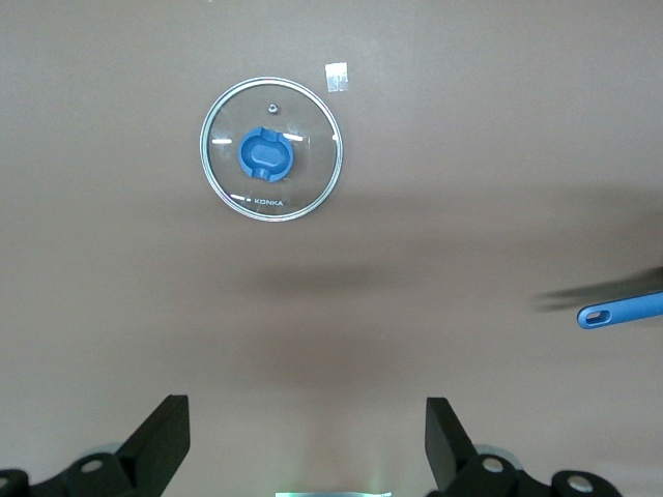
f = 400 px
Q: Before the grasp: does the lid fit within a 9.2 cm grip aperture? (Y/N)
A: N.
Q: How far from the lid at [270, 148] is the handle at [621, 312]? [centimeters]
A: 45.6
